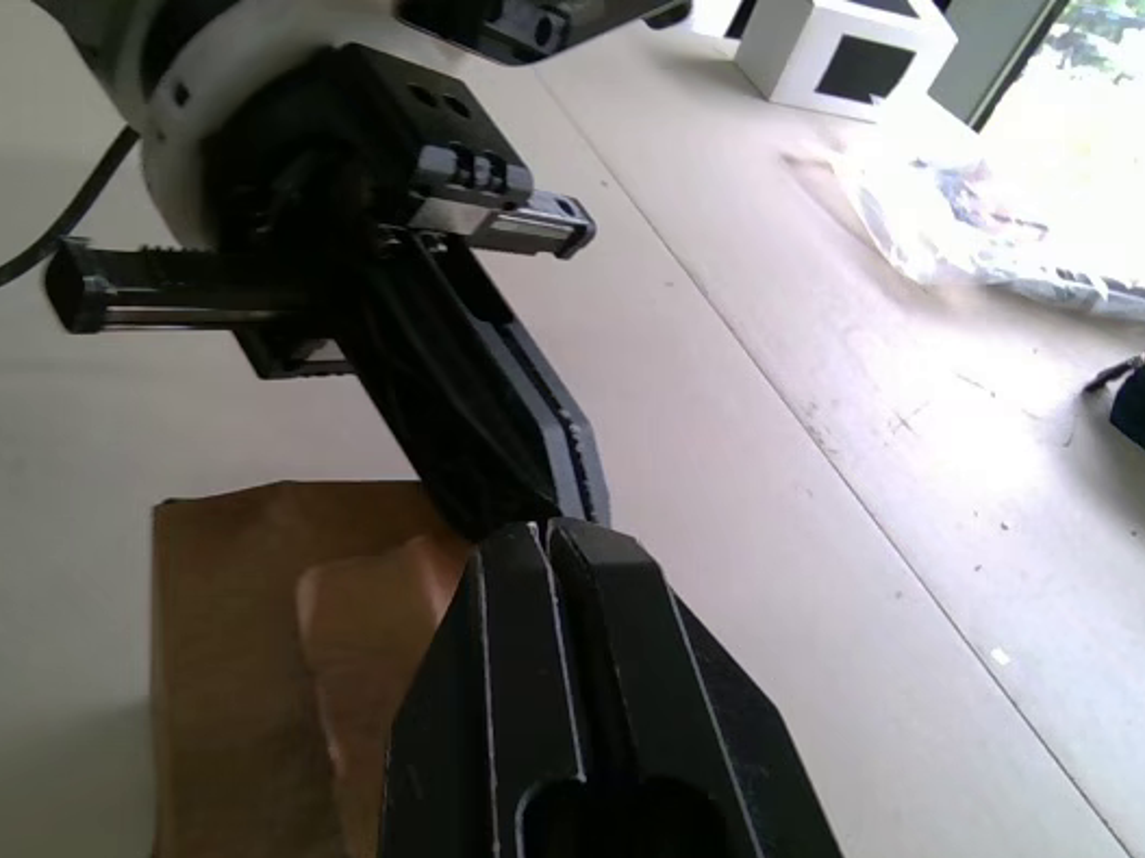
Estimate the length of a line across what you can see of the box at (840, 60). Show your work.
Real size ≈ 12.4 cm
Opposite edges: (737, 60), (944, 60)
Apparent size = 944 − 737 = 207 px
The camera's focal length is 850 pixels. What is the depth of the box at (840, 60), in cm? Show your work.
Distance = focal length × real size ÷ apparent size = 850 × 12.4 ÷ 207 = 50.9 cm
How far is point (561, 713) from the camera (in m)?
0.06
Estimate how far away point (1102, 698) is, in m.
0.25
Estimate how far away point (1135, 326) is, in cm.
44.7
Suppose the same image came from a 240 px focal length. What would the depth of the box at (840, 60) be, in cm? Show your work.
Distance = focal length × real size ÷ apparent size = 240 × 12.4 ÷ 207 = 14.4 cm
